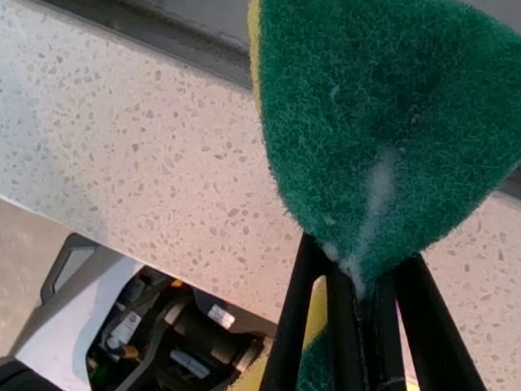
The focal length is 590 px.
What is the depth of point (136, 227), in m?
0.301
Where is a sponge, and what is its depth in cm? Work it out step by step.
Pixel: (393, 111)
Opposite edges: (274, 177), (471, 7)
Span in the image = √((471 - 274)² + (177 - 7)²) = 260 px
True span ≈ 4.3 cm
Depth = focal length · true span / span in the image = 590 · 4.3 / 260 = 9.8 cm
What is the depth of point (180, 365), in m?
1.017
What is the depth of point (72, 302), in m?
1.043
